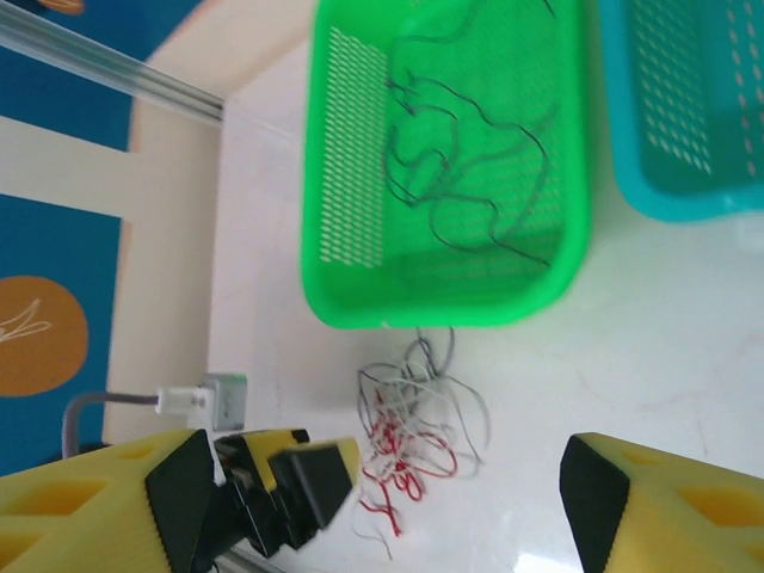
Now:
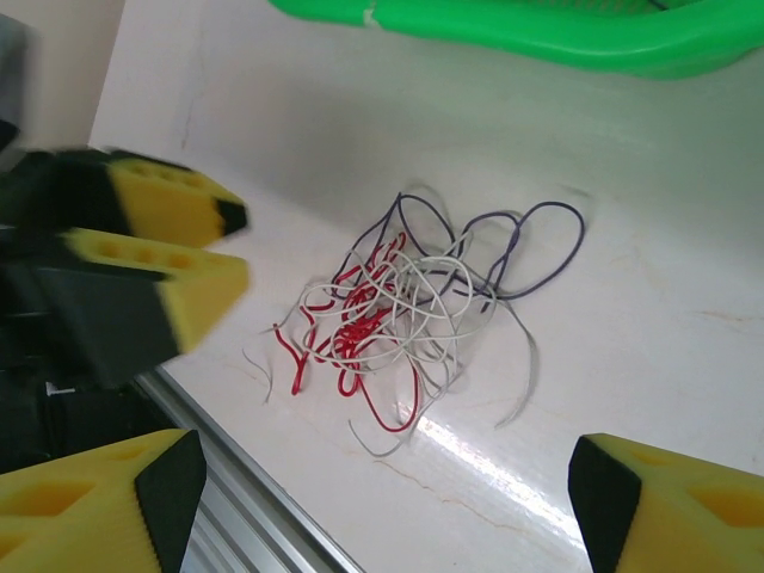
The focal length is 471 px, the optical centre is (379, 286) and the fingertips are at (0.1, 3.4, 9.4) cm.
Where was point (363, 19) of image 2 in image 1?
[381, 325]
